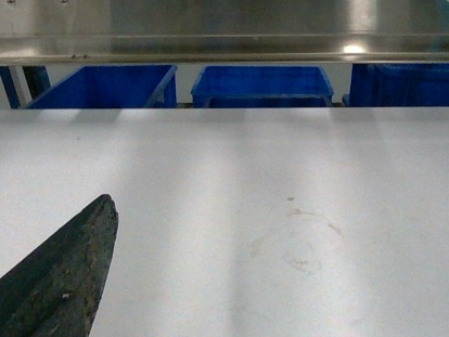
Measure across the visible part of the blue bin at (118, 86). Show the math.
Real size ≈ 37.2 cm
Opposite edges: (51, 88), (174, 86)
Size in pixels = √((174 − 51)² + (88 − 86)²) = 123 px
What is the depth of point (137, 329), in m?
0.304
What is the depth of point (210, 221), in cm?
39.6
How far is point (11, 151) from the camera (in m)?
0.493
